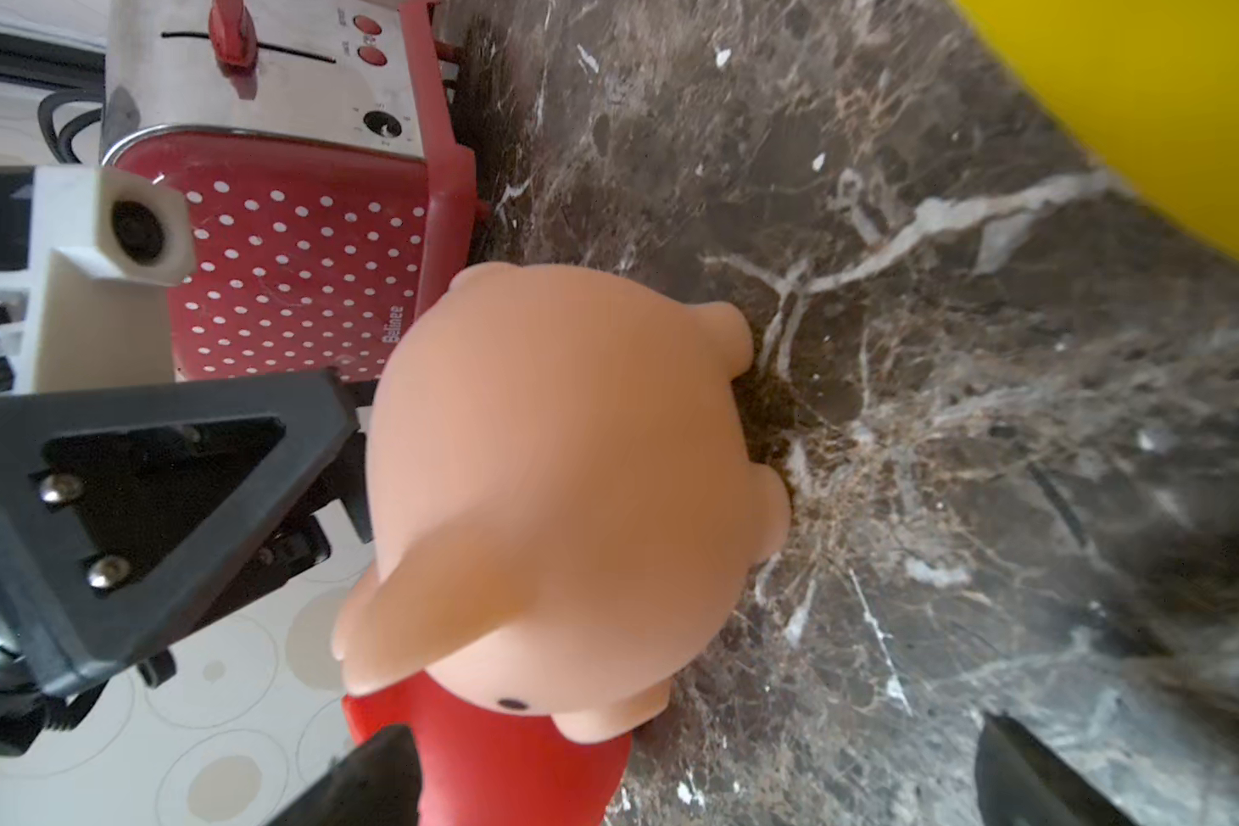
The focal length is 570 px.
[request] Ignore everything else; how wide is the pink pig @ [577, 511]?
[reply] 10.4 cm
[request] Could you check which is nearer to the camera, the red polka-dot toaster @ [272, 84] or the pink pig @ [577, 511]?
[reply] The pink pig
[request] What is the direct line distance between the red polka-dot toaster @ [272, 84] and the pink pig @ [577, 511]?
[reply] 35.2 cm
